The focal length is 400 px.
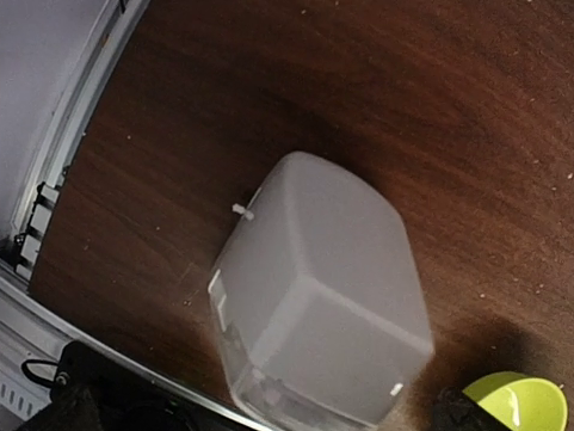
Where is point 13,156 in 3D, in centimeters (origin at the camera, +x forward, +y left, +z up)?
(28.5, 23.2, 4.9)

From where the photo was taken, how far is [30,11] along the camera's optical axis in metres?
0.219

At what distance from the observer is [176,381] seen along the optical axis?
29.0 centimetres

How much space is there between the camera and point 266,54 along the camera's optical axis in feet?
0.896

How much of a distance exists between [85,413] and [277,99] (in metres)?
0.236

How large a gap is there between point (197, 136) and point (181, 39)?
0.076 meters

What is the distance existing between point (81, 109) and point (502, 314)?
0.382 meters

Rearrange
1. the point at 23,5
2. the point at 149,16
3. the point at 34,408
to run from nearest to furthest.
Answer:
the point at 23,5, the point at 149,16, the point at 34,408

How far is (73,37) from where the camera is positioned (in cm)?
28.2

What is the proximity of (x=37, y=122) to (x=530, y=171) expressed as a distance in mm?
412

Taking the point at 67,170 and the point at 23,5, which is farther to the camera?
the point at 67,170

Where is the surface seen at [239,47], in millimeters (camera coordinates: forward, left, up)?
(273, 34, 122)

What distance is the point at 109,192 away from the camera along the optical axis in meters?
0.280

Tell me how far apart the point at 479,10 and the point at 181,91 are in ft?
0.800

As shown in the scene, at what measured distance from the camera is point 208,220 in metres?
0.282

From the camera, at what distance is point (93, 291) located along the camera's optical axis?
11.23 inches

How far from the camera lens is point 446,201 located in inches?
11.11

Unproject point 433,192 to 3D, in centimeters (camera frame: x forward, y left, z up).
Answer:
(28.2, -10.8, 1.6)

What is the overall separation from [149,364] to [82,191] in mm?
145

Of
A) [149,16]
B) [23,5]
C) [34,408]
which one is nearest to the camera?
[23,5]

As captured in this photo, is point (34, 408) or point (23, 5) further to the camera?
point (34, 408)

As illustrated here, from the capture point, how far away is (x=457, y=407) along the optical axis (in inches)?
3.34

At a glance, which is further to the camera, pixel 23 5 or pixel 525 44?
pixel 525 44
